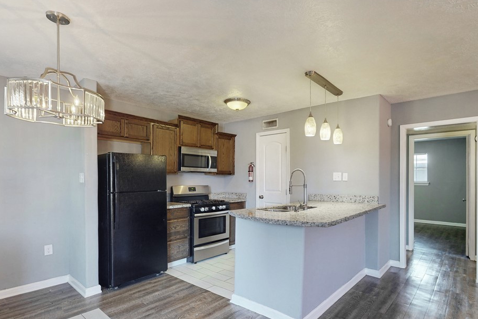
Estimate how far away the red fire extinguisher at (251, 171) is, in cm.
485.5
